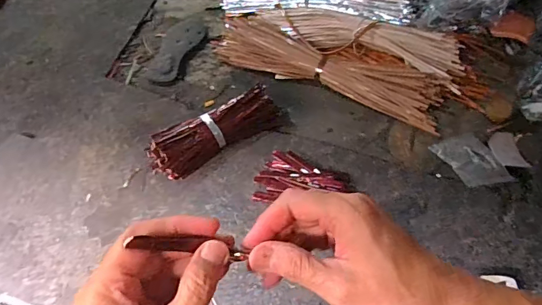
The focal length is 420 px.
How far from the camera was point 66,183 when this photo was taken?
80.7 cm

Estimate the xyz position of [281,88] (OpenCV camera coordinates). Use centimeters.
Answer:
(2.6, -14.6, 94.2)

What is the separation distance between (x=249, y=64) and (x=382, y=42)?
1.038 feet

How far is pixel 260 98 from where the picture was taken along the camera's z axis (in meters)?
0.855

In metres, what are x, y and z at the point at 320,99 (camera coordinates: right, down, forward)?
(0.112, -0.117, 0.908)

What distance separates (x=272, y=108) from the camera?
33.82 inches

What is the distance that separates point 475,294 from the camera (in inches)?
10.25

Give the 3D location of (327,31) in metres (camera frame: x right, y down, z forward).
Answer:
(0.137, -0.288, 0.964)

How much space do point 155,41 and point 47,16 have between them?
0.339 m

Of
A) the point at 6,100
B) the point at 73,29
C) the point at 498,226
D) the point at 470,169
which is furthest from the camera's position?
the point at 73,29

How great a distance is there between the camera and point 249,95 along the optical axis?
0.859 metres

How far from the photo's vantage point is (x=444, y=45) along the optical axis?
89.9 cm

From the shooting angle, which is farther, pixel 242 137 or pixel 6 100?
pixel 6 100

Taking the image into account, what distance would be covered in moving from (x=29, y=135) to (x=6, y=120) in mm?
74

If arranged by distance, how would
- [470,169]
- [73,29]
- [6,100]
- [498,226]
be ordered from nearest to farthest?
[498,226]
[470,169]
[6,100]
[73,29]

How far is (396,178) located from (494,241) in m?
0.193

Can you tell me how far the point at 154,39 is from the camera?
3.574ft

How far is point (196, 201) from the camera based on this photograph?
0.771 meters

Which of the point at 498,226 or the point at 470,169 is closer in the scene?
the point at 498,226

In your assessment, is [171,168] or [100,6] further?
[100,6]

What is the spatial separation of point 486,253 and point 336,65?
0.502 metres

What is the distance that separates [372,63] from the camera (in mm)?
941

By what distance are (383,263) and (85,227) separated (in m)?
0.638
